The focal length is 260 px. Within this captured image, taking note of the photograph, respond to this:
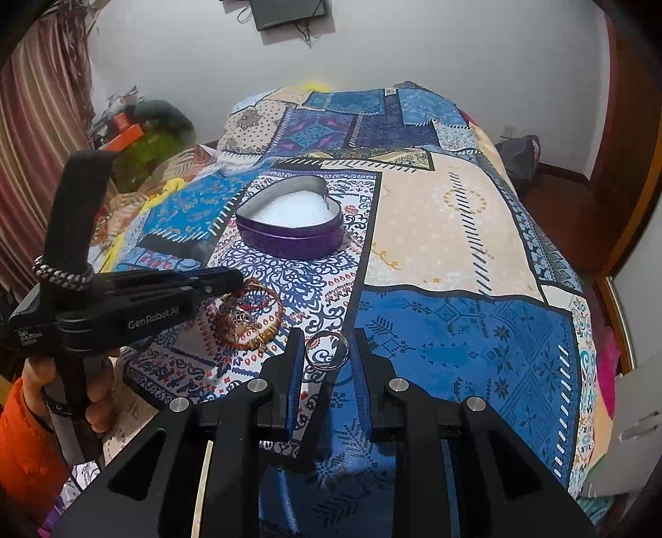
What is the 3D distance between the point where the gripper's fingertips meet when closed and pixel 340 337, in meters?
0.030

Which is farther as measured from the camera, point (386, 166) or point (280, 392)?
point (386, 166)

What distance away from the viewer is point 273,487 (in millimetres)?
85

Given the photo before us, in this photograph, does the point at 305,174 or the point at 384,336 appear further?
the point at 305,174

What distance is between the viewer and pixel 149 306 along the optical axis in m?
0.109

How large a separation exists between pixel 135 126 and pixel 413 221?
169.6 cm

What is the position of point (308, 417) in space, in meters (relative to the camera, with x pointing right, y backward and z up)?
(-0.007, -0.113, -0.071)

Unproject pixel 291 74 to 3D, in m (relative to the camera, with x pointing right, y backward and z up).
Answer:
(-0.181, -1.139, 1.147)

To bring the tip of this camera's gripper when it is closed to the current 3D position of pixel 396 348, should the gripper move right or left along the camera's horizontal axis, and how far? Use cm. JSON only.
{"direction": "right", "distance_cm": 4.2}

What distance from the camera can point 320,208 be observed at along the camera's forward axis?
245 mm

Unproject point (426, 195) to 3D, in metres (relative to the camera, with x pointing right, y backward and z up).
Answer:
(0.123, -0.275, 0.093)

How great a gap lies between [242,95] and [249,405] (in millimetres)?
1727

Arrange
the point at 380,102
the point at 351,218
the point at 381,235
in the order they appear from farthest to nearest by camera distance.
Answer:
the point at 380,102, the point at 351,218, the point at 381,235

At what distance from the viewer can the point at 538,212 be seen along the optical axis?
3.198 feet

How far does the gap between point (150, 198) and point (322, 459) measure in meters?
0.752

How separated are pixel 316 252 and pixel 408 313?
0.096 meters

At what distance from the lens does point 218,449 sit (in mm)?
50

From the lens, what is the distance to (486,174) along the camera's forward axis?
0.308 meters

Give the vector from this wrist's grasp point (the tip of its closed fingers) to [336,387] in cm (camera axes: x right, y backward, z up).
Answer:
(0.6, 0.4, -2.3)

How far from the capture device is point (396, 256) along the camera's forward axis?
21.4 centimetres

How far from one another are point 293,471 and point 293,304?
4.58 inches

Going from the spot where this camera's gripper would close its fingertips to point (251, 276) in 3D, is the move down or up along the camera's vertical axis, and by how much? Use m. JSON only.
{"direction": "up", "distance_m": 0.034}

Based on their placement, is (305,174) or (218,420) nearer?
(218,420)

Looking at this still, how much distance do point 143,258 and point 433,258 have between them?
0.316 metres

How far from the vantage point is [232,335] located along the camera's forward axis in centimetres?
17.7

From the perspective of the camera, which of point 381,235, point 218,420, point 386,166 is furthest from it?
point 386,166

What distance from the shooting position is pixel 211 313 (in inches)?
7.70
